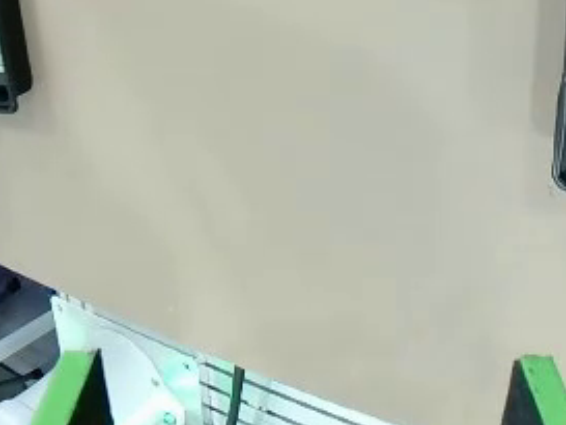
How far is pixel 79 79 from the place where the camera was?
51.8 centimetres

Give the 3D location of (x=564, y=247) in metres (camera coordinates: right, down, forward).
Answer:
(0.143, 0.019, 0.359)

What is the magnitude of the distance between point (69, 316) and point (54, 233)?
293mm

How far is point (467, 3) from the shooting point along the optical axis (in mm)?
341

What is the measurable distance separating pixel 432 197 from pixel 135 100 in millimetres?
218

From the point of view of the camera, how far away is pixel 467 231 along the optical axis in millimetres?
388

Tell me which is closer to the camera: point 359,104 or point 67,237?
point 359,104

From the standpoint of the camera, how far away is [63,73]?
0.527 m

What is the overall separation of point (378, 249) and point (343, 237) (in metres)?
0.023

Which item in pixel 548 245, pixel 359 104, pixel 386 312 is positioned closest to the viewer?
pixel 548 245

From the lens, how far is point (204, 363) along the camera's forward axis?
76.8 centimetres

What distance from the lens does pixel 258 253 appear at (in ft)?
1.573

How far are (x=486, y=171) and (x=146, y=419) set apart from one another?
558 mm

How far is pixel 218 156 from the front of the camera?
469 mm

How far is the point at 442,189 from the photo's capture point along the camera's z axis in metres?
0.387

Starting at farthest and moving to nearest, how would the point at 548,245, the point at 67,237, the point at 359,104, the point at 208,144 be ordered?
the point at 67,237 > the point at 208,144 > the point at 359,104 > the point at 548,245

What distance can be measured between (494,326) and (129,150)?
0.276 metres

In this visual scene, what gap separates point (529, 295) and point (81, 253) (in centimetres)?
36.4

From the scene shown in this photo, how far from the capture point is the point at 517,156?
35.6cm

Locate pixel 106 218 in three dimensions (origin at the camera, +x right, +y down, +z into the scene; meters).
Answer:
(-0.135, 0.006, 0.558)

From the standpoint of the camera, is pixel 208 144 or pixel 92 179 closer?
pixel 208 144

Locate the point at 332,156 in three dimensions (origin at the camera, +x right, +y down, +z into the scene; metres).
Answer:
(0.028, -0.032, 0.420)
